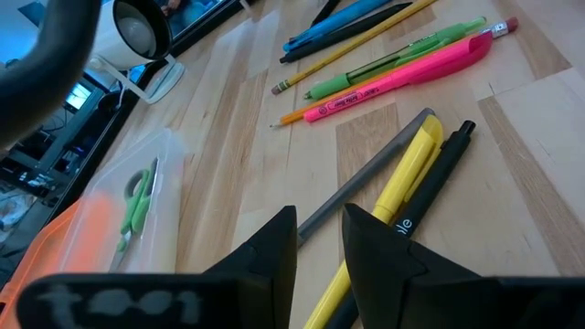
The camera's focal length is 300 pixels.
lateral offset of the black pen at (430, 186) from the gripper fingers?
=> Right: 5.8 centimeters.
How far is the grey pencil at (366, 174) from where the fingertips are?
=> 8.0 centimeters.
From the tips of the fingers, how far forward along the approach axis is the black pen at (430, 186)?
=> 3.9 centimeters.
